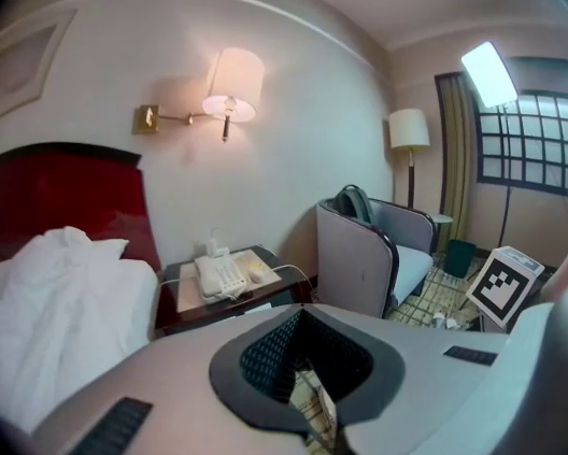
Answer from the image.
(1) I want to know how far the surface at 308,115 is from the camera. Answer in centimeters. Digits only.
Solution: 96.6
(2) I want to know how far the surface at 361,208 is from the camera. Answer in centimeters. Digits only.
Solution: 97.4
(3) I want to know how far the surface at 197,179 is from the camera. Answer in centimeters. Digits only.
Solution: 73.5
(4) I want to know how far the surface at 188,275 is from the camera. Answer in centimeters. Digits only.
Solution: 63.2
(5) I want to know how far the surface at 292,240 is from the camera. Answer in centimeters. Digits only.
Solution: 110.0
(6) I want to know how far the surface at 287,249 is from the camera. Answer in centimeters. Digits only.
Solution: 109.8
